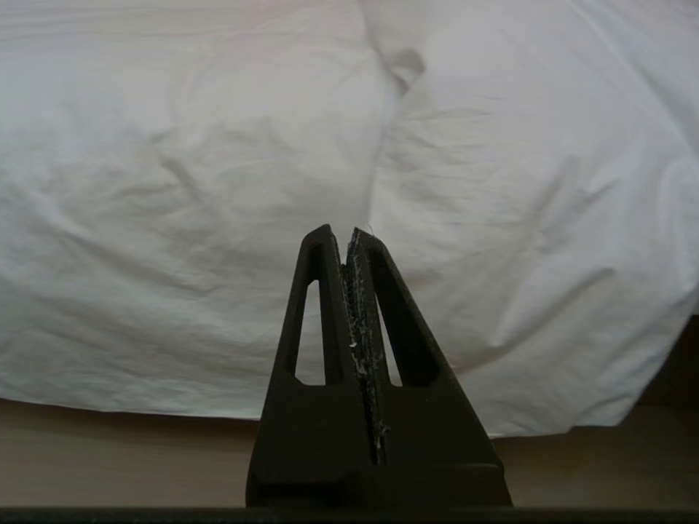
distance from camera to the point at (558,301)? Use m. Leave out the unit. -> 0.446
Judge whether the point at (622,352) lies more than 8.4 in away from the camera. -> Yes
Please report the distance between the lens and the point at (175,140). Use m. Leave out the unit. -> 0.509
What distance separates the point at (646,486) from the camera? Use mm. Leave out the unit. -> 748
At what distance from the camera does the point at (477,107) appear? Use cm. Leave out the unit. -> 44.4
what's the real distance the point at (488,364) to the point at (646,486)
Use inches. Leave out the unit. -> 18.4
